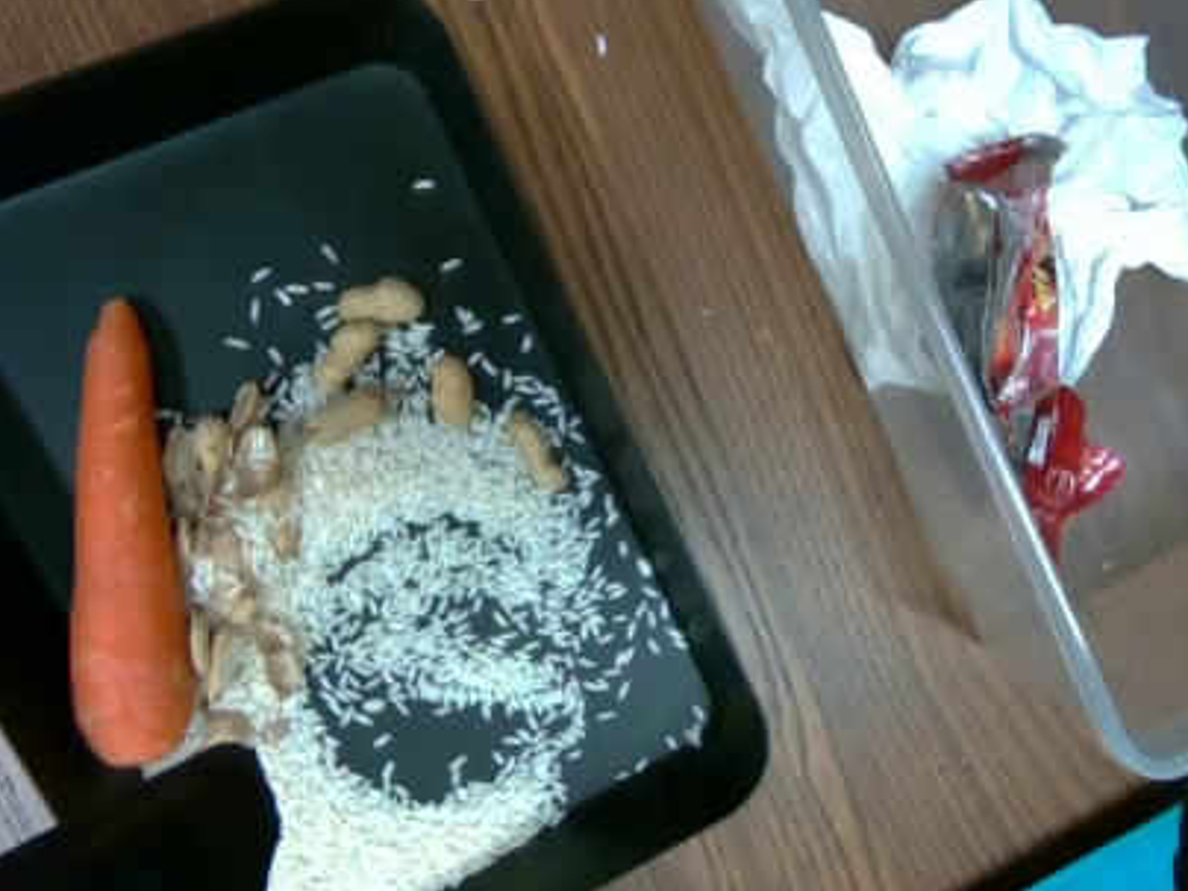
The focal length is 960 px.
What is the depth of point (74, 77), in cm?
24.4
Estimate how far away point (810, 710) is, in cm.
34.7
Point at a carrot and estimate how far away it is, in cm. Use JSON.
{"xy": [133, 680], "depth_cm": 26.8}
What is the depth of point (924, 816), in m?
0.36
